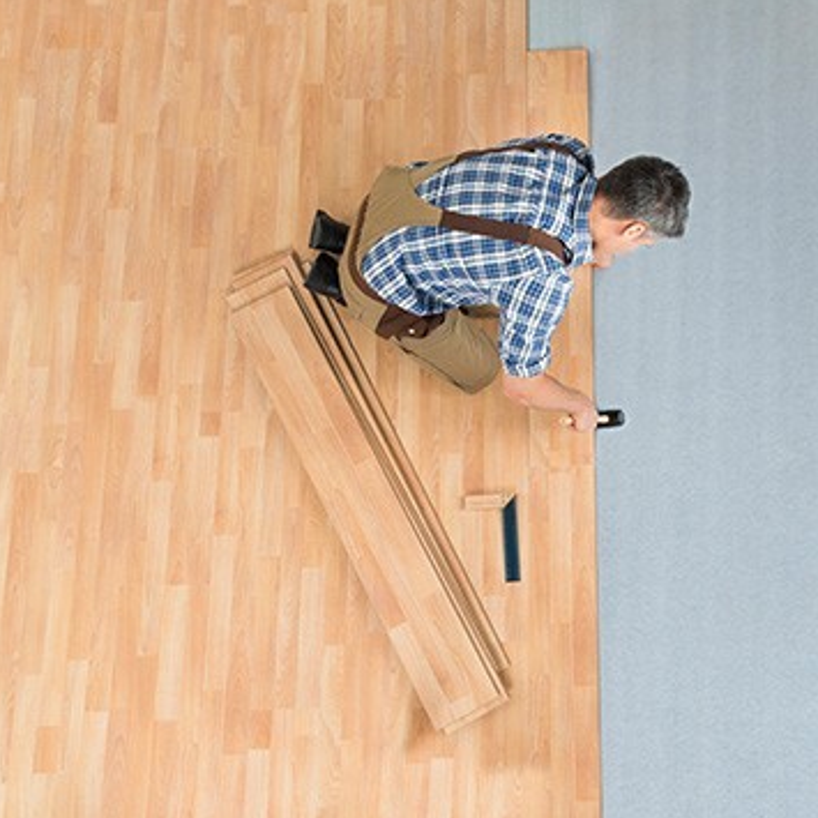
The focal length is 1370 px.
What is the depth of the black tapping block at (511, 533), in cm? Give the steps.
Opposite edges: (508, 495), (513, 583)
Real span ~ 19.0 cm
Apparent span = sqrt((513 - 508)**2 + (583 - 495)**2) = 88 px
Depth = focal length * real span / apparent span = 1370 * 19.0 / 88 = 295.8 cm
